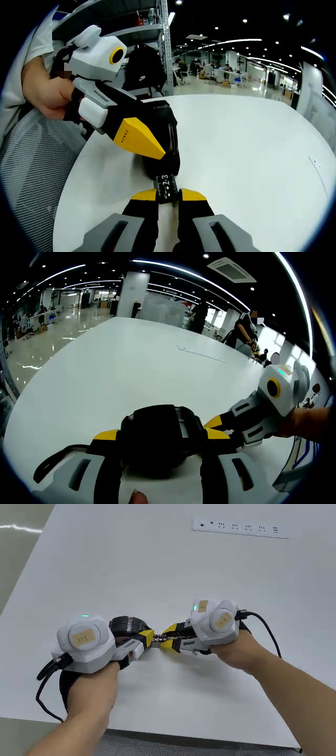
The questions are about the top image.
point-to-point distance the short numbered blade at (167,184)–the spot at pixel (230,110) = 33 cm
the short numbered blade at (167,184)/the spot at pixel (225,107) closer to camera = The short numbered blade at (167,184)
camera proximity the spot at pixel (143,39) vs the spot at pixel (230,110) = The spot at pixel (230,110)
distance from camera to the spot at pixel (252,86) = 362 cm
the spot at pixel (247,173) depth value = 14 cm
